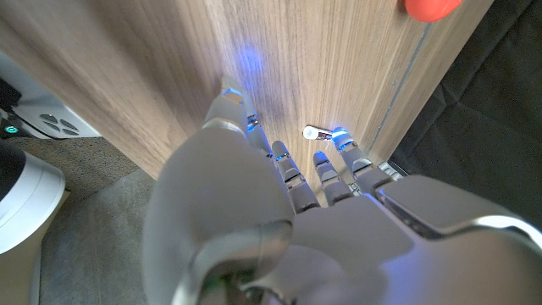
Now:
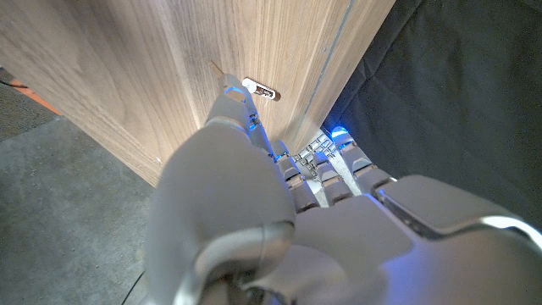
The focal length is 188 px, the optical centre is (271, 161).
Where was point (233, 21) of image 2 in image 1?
[297, 78]
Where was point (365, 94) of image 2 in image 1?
[447, 123]
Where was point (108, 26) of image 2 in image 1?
[192, 105]
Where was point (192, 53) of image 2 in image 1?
[258, 113]
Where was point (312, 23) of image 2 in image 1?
[380, 61]
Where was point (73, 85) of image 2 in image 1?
[163, 155]
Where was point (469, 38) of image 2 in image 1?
out of view
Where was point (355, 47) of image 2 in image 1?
[430, 73]
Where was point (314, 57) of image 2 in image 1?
[381, 93]
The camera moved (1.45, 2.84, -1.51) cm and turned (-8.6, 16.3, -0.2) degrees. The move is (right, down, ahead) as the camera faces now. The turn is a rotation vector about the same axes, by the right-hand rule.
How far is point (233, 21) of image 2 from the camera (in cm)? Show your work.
Same point in image 1: (297, 78)
Lens distortion: small, but non-square pixels can throw off triangulation
Depth by eye ≈ 21.9 cm
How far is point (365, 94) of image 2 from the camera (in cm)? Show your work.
Same point in image 1: (447, 123)
Lens distortion: small
Without the rotation = (447, 123) rotated by (8.6, -16.3, 0.2) degrees = (370, 103)
Shift in y = 103 - 94 = 9 px, too small to triangulate
Depth by eye ≈ 74.1 cm
